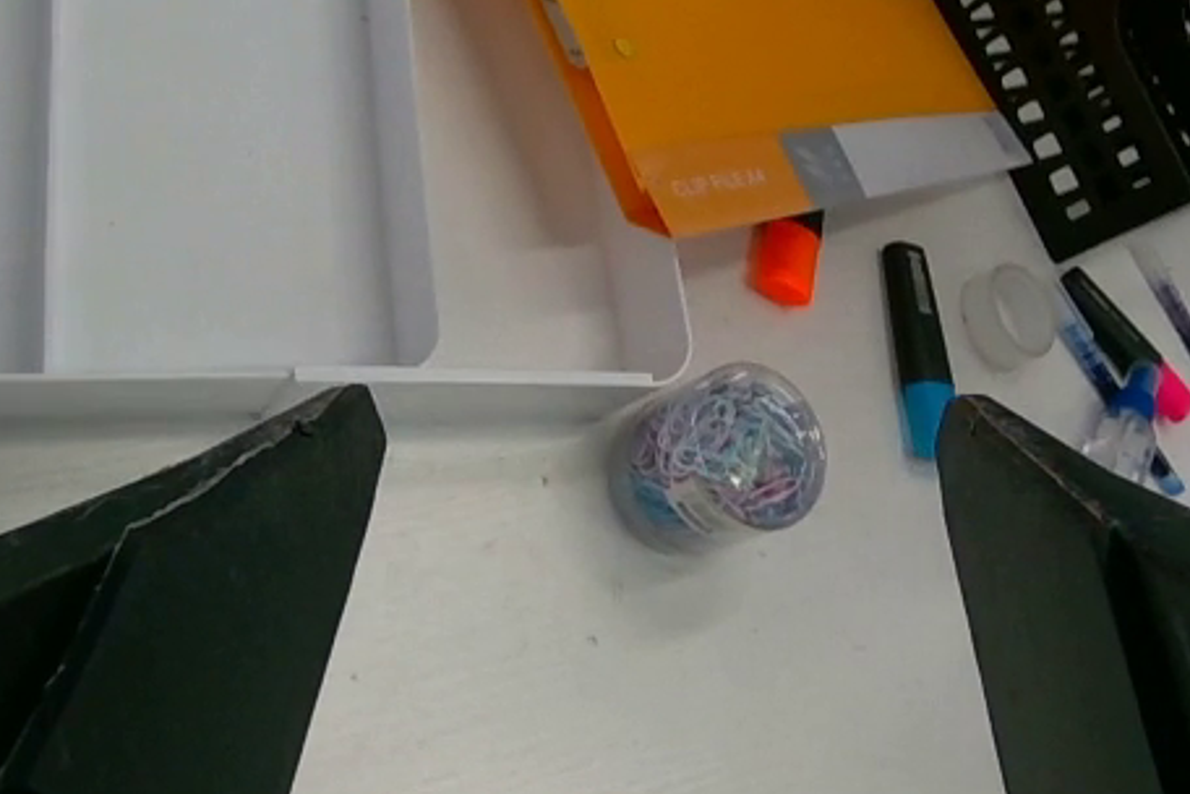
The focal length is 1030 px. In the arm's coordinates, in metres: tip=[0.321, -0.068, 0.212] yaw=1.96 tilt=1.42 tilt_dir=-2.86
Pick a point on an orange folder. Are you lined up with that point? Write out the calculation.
Orange folder: pixel (752, 48)
Where the gripper would land if it went straight down: (297, 626)
Gap right in the image ~ 0.128 m
Gap up in the image ~ 0.240 m
Image right, in the arm's axes = (cos(yaw), sin(yaw)) = (cos(1.96), sin(1.96)) = (-0.379, 0.925)
Image up, in the arm's axes = (-sin(yaw), cos(yaw)) = (-0.925, -0.379)
Move = gap right * image right + gap up * image up = 0.128 * (-0.379, 0.925) + 0.240 * (-0.925, -0.379) = (-0.271, 0.027) m
Target = tip + move = (0.321, -0.068) + (-0.271, 0.027) = (0.050, -0.041) m
Length of the move = sqrt((-0.271)**2 + 0.027**2) = 0.272 m
Lined up (within 0.02 m)? 0.272 >= 0.02, so no
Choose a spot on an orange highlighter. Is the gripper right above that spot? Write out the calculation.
Orange highlighter: pixel (789, 244)
Where the gripper would land if it went straight down: (297, 626)
Gap right in the image ~ 0.171 m
Gap up in the image ~ 0.177 m
Image right, in the arm's axes = (cos(yaw), sin(yaw)) = (cos(1.96), sin(1.96)) = (-0.379, 0.925)
Image up, in the arm's axes = (-sin(yaw), cos(yaw)) = (-0.925, -0.379)
Move = gap right * image right + gap up * image up = 0.171 * (-0.379, 0.925) + 0.177 * (-0.925, -0.379) = (-0.229, 0.091) m
Target = tip + move = (0.321, -0.068) + (-0.229, 0.091) = (0.092, 0.023) m
Length of the move = sqrt((-0.229)**2 + 0.091**2) = 0.246 m
Lined up (within 0.02 m)? 0.246 >= 0.02, so no
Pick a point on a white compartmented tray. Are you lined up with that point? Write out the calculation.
White compartmented tray: pixel (173, 178)
Where the gripper would land if it went straight down: (297, 626)
Gap right in the image ~ -0.064 m
Gap up in the image ~ 0.126 m
Image right, in the arm's axes = (cos(yaw), sin(yaw)) = (cos(1.96), sin(1.96)) = (-0.379, 0.925)
Image up, in the arm's axes = (-sin(yaw), cos(yaw)) = (-0.925, -0.379)
Move = gap right * image right + gap up * image up = -0.064 * (-0.379, 0.925) + 0.126 * (-0.925, -0.379) = (-0.092, -0.107) m
Target = tip + move = (0.321, -0.068) + (-0.092, -0.107) = (0.229, -0.175) m
Length of the move = sqrt((-0.092)**2 + (-0.107)**2) = 0.141 m
Lined up (within 0.02 m)? 0.141 >= 0.02, so no
